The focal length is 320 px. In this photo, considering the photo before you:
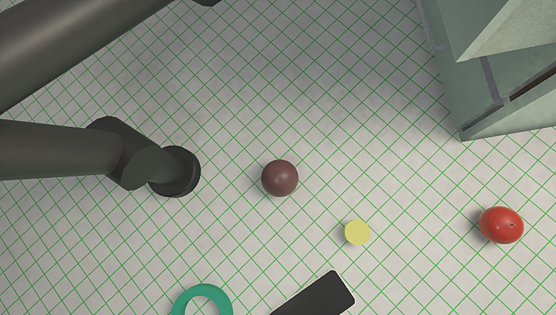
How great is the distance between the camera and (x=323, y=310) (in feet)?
1.820

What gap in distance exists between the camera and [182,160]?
0.615 metres

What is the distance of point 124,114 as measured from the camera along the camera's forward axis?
690mm

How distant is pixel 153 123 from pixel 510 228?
68.4 centimetres

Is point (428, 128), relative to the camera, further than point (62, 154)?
Yes

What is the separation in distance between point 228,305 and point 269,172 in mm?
250

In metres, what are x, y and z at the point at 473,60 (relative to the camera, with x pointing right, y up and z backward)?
(0.301, 0.150, -0.488)

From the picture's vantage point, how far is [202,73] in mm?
687

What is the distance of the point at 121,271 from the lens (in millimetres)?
621

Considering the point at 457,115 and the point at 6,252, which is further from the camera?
the point at 6,252

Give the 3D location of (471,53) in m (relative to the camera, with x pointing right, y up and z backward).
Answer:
(0.178, 0.095, -0.291)

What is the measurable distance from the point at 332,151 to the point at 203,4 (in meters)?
0.362

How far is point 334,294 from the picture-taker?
0.558 m

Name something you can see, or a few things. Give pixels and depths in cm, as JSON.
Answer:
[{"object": "ball", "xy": [279, 178], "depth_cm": 55.0}, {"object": "cap", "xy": [357, 232], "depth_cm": 55.4}]

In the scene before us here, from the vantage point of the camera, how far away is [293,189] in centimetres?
56.9

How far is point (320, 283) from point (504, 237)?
30.6cm

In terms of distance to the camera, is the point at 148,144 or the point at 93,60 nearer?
the point at 148,144

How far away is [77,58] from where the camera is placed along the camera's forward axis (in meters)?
0.285
